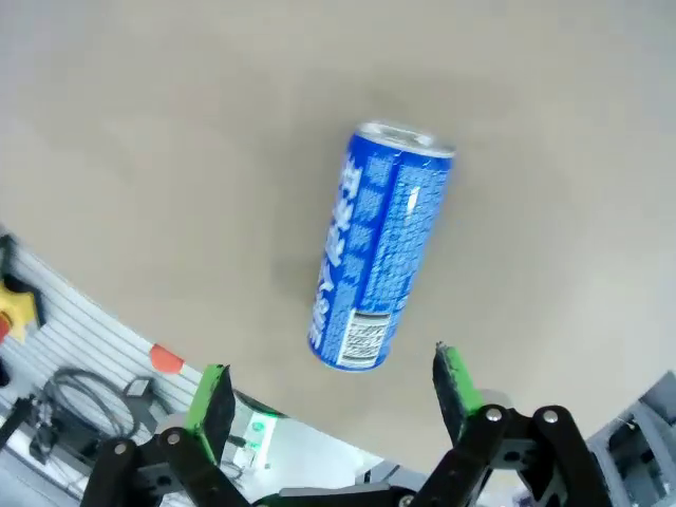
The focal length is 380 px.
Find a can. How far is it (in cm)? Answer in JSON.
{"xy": [380, 248], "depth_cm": 17.9}
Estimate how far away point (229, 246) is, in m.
0.243
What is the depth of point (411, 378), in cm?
28.8
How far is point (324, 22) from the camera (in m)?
0.175
